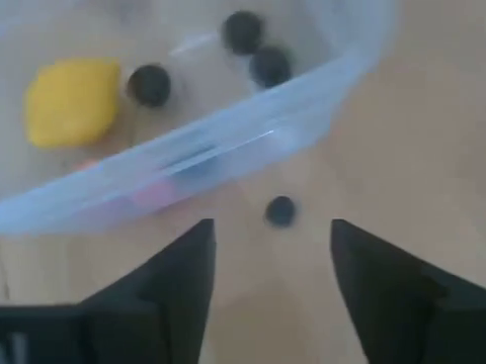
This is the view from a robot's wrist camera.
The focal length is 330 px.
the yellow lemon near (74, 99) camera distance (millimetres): 187
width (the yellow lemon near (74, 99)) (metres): 0.06
